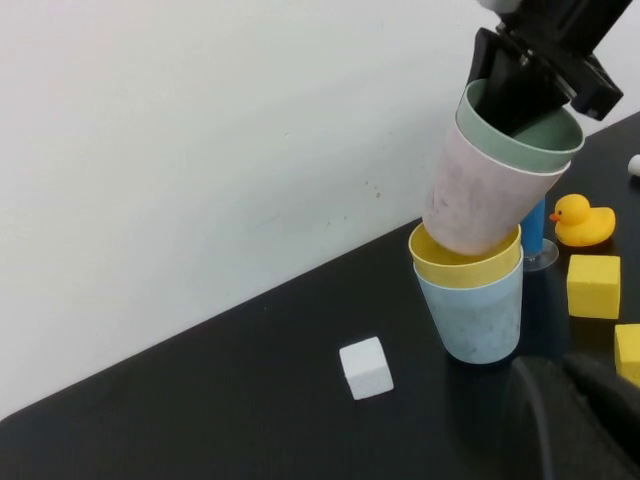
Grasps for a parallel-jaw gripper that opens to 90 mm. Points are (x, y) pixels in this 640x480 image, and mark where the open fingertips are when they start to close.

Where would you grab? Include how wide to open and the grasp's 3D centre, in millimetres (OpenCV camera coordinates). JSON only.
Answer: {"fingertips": [[557, 296], [635, 300]], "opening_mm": 58, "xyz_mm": [223, 42, 500]}

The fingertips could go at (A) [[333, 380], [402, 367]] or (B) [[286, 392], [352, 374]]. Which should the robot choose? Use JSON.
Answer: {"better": "A", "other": "finger_hits_object"}

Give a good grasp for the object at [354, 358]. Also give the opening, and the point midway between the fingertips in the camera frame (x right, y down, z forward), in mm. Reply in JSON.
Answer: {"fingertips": [[334, 382], [401, 365]], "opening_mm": 58, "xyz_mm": [38, 106, 504]}

